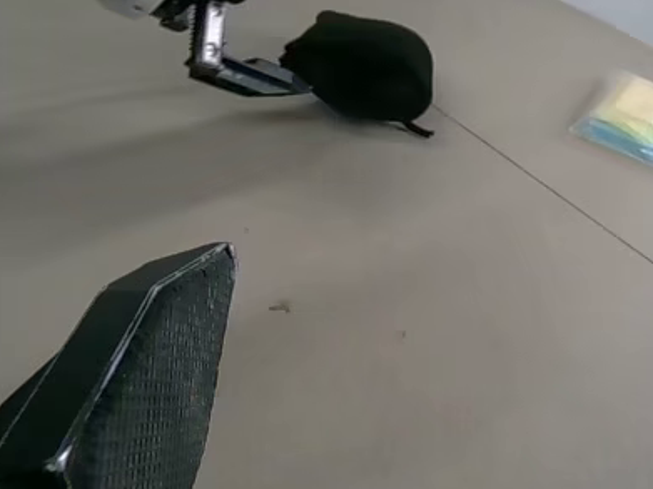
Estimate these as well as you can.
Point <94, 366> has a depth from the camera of 7 cm.
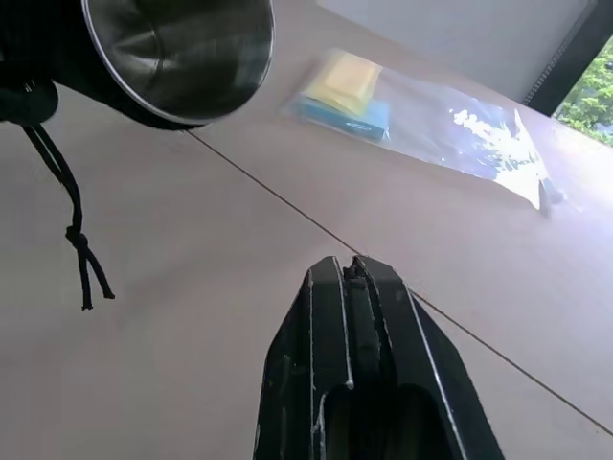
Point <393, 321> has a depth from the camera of 7 cm.
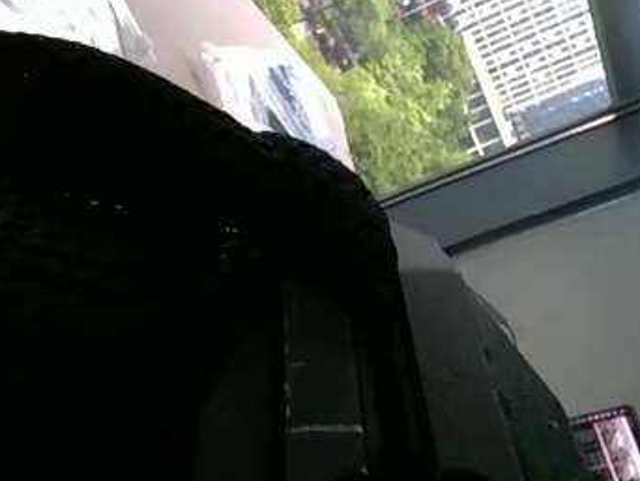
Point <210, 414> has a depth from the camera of 6 cm.
